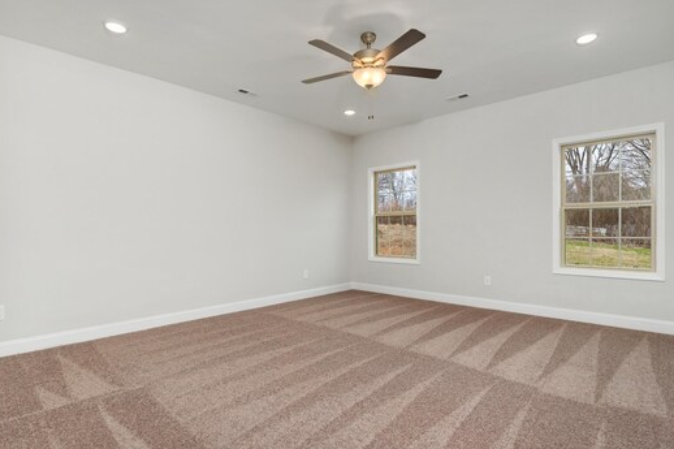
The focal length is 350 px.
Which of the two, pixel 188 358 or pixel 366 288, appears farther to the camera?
pixel 366 288

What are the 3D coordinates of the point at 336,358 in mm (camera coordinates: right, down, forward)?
(-12, 1103, 2871)

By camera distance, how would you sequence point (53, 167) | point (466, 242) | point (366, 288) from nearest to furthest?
point (53, 167) → point (466, 242) → point (366, 288)

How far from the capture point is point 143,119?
3.72m

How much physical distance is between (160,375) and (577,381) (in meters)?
2.96

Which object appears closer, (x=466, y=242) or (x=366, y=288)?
(x=466, y=242)

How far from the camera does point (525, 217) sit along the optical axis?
447cm

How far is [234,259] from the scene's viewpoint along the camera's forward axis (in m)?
4.52

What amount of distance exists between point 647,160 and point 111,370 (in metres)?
5.42

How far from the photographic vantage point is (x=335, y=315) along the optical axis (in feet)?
14.2

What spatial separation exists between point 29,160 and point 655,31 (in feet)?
17.9

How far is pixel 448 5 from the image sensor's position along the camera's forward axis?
2685 mm

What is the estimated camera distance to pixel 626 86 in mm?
3835

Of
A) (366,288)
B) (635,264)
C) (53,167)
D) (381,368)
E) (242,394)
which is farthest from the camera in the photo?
(366,288)

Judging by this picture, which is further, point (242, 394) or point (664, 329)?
point (664, 329)

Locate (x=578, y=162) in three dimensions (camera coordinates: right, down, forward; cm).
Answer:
(281, -72, 426)

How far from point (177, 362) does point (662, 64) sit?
5316mm

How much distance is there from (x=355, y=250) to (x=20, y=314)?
14.8ft

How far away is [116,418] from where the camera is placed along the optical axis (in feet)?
6.35

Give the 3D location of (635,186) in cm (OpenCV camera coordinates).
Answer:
(320, -40, 391)

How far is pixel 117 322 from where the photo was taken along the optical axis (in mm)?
3480

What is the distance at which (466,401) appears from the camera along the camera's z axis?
2.18 metres

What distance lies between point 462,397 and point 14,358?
11.4 ft
